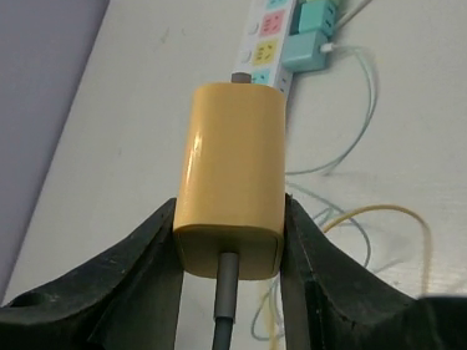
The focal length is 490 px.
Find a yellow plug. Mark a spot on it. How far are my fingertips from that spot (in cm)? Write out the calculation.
Where the fingertips would meet: at (231, 211), depth ≈ 14.9 cm
Yellow plug: at (232, 199), depth ≈ 11.7 cm
Forward = object depth − fingertip depth = 11.7 − 14.9 = -3.2 cm
Right of the fingertips ≈ 0.1 cm
Down from the fingertips ≈ -0.7 cm
Total distance = √(forward² + right² + down²) = √((-3.2)² + 0.1² + (-0.7)²) = 3.3 cm
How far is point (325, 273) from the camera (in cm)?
8.8
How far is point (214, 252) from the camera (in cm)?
12.6
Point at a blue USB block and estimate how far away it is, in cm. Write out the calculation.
Position in the image: (301, 56)
Opposite edges: (304, 33), (304, 71)
Size in pixels = 71 − 33 = 38 px
Actual size ≈ 4.4 cm
Depth = focal length × actual size ÷ size in pixels = 490 × 4.4 ÷ 38 = 56.7 cm
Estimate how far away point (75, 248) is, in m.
0.762
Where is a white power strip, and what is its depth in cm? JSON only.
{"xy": [273, 4], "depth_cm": 62.3}
